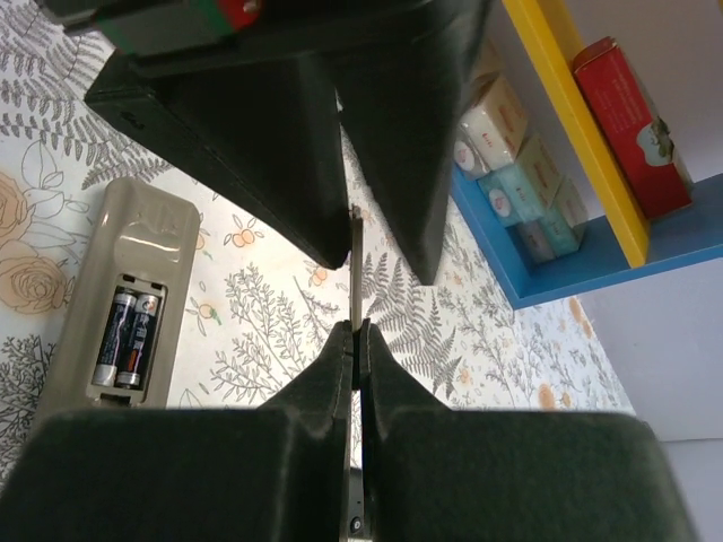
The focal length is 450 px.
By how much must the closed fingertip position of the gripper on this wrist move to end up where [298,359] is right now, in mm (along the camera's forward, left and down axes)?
(134, 39, 34)

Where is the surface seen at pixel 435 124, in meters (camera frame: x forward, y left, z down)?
(0.071, -0.012, -0.024)

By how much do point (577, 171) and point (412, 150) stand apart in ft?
1.94

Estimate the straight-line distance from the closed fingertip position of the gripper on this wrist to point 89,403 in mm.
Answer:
119

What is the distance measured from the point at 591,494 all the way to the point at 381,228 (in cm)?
35.6

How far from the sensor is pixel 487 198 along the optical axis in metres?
0.51

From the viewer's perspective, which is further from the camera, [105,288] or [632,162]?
[632,162]

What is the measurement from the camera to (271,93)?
97 mm

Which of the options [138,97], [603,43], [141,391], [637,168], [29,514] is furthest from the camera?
[637,168]

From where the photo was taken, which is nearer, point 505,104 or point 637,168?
point 637,168

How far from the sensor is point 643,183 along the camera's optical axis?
46.0 centimetres

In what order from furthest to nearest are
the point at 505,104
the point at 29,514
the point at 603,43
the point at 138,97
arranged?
the point at 505,104, the point at 603,43, the point at 138,97, the point at 29,514

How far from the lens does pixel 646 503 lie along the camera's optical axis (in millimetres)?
30

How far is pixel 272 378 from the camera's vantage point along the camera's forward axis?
266mm

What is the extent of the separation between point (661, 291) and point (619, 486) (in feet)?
2.41

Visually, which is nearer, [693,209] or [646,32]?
[693,209]

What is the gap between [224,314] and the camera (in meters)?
0.26

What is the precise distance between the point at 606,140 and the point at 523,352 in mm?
240

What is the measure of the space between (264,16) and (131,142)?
22.1 cm

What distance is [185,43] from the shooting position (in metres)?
0.07

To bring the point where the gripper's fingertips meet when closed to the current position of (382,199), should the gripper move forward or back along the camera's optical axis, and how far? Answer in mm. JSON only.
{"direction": "back", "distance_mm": 56}

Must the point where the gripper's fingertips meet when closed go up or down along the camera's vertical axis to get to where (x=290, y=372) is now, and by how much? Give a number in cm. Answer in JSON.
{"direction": "down", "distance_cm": 4.1}

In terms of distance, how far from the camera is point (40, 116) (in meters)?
0.22

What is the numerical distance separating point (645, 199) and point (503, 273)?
167 mm

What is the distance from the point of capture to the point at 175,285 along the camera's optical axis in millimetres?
218

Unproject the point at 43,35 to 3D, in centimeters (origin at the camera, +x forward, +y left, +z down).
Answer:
(22.9, 16.6, -12.6)

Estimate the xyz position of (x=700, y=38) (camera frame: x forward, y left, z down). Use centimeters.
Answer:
(49.9, -38.5, -26.9)
